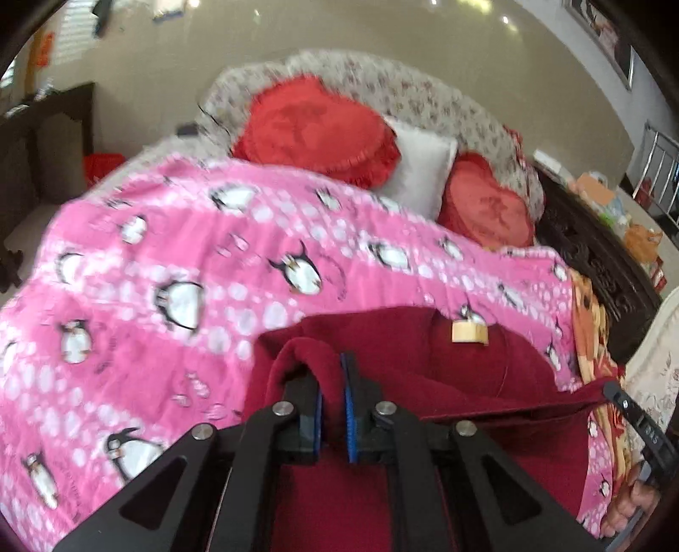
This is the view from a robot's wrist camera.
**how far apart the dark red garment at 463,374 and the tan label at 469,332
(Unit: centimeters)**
3.9 cm

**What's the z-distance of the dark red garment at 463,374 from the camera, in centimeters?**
20.2 cm

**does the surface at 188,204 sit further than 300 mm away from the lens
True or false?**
false

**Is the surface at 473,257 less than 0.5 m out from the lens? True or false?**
true

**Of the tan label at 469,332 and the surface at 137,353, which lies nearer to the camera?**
the surface at 137,353

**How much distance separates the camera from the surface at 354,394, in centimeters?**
8.3 cm

